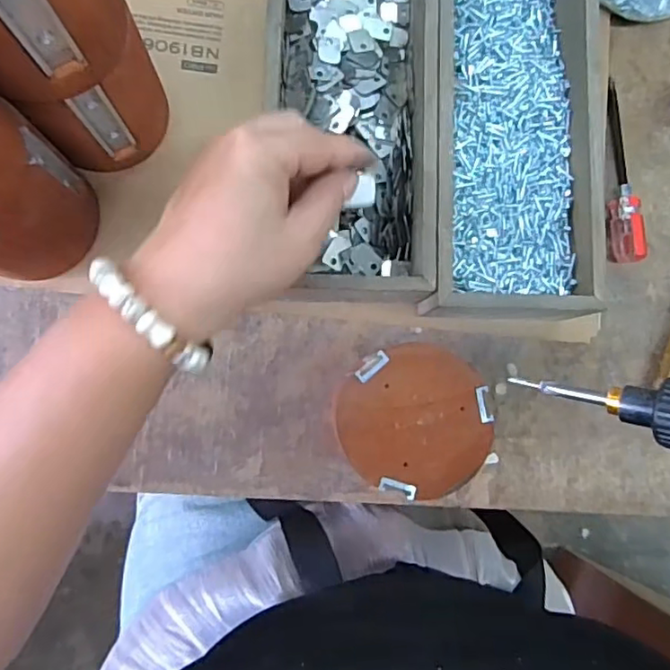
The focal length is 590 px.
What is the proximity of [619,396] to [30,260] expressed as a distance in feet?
0.955

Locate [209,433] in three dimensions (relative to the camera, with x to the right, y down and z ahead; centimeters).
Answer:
(-7.9, 6.2, 38.5)

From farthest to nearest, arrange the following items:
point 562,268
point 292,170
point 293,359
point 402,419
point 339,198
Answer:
point 293,359
point 562,268
point 402,419
point 339,198
point 292,170

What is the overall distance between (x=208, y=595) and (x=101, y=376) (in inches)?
8.02

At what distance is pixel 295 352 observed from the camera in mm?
393

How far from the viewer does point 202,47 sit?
392mm

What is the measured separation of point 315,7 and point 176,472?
12.43 inches

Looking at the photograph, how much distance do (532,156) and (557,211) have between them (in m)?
0.039

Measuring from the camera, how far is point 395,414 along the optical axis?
0.296 meters

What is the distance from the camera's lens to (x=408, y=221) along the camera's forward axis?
360 millimetres

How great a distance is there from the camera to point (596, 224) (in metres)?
0.333

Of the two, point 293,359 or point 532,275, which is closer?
point 532,275

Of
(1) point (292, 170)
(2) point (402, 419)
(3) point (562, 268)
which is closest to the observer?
(1) point (292, 170)

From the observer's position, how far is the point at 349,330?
396 millimetres

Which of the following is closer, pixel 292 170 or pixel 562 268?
pixel 292 170

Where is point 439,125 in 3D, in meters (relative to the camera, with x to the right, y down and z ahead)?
(0.061, -0.122, 0.331)

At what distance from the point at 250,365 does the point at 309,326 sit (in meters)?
0.046

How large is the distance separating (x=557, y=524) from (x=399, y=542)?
82.9 cm

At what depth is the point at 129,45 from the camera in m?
0.303

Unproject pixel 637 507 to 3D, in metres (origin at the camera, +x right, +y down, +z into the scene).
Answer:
(0.207, 0.118, 0.393)

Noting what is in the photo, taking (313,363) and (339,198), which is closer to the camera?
(339,198)

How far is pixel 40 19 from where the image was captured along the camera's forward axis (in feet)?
0.789

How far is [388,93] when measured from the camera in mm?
370
